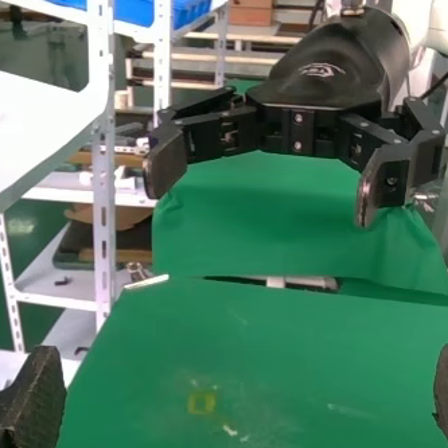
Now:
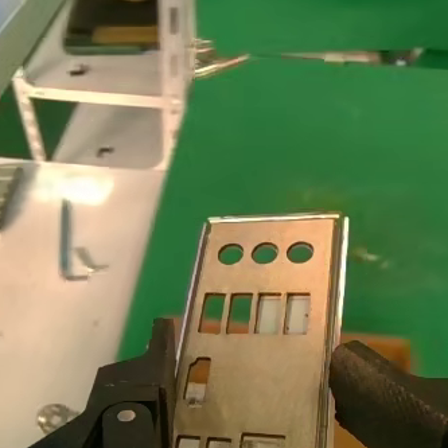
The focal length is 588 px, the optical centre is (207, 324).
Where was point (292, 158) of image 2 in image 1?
[187, 354]
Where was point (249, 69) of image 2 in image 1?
[170, 286]
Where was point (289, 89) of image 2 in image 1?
[197, 302]
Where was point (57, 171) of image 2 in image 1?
[7, 358]
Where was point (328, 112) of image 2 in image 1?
[225, 321]
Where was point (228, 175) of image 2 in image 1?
[132, 364]
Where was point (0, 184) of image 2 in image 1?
out of view
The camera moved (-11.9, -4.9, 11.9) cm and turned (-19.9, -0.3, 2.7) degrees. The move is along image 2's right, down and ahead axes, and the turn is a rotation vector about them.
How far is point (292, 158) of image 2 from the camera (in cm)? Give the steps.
Same point in image 1: (187, 354)
Lens distortion: small
Corrected for the turn = (187, 354) rotated by (19.9, 0.3, -2.7) degrees = (186, 145)
Disparity in x = 186 − 292 = -106 px
Pixels from centre = 186 − 207 = -21 px
Depth = (focal length × move right − pixels from centre × move ahead) ÷ disparity = (588 × (-11.9) − (-21) × 11.9) ÷ (-106) = (-6997.2 − (-249.9)) ÷ (-106) = -6747.3 ÷ (-106) = 63.7 cm
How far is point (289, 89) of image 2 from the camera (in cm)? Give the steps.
Same point in image 1: (197, 302)
Lens distortion: small
Corrected for the turn = (197, 302) rotated by (19.9, 0.3, -2.7) degrees = (193, 86)
Disparity in x = 193 − 289 = -96 px
Pixels from centre = 193 − 207 = -14 px
Depth = (focal length × move right − pixels from centre × move ahead) ÷ disparity = (588 × (-11.9) − (-14) × 11.9) ÷ (-96) = (-6997.2 − (-166.6)) ÷ (-96) = -6830.6 ÷ (-96) = 71.2 cm
